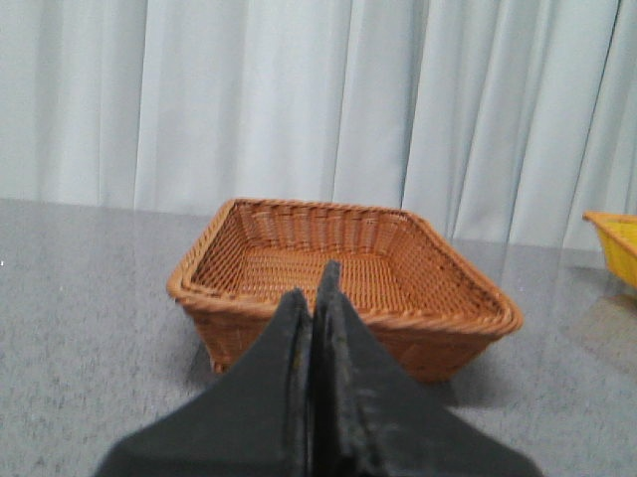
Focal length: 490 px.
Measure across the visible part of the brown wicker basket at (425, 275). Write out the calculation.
Real span ≈ 24.1 cm
Edge pixels: (168, 281), (507, 298)
Apparent span = √((507 - 168)² + (298 - 281)²) = 339 px
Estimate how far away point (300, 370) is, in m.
0.091
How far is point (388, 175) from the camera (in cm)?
79.4
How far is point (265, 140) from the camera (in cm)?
77.6
